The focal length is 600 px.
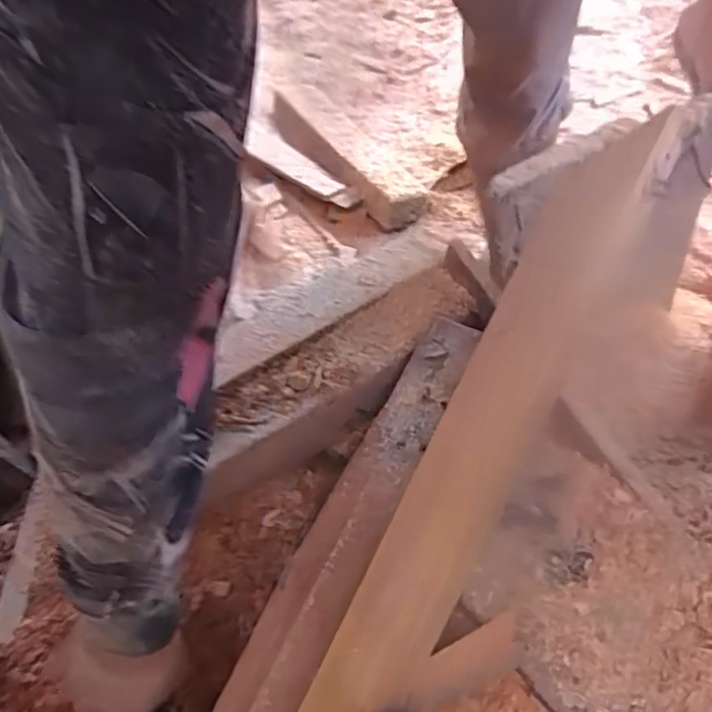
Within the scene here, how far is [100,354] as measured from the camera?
27.4 centimetres

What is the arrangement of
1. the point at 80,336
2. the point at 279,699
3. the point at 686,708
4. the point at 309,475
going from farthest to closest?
the point at 309,475
the point at 279,699
the point at 686,708
the point at 80,336

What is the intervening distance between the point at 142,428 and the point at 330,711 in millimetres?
255

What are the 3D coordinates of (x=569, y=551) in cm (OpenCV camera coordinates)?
(17.2, 15.9, 44.9)

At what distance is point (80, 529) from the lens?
339 millimetres

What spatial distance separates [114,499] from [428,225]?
0.89 m

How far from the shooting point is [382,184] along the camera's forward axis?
113.0 centimetres

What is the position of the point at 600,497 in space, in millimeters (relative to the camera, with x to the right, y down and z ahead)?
(202, 118, 465)

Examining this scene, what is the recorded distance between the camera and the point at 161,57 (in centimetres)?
21.6

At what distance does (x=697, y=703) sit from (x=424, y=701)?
191 millimetres

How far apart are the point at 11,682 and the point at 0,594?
0.354 feet

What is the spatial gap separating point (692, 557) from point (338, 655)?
0.927ft

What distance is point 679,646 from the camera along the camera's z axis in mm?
386

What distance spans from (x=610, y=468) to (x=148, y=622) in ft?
1.21

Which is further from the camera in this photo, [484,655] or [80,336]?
[484,655]

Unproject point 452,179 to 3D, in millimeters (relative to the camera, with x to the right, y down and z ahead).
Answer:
(184, -310, 1154)

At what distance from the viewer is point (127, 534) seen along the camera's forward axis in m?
0.34

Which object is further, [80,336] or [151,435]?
[151,435]

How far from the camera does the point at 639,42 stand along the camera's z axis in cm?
151.7

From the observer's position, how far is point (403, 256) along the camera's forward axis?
1.11 metres

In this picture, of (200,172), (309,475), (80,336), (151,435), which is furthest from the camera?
(309,475)

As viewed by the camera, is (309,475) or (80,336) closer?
(80,336)

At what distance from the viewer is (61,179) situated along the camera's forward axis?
238mm
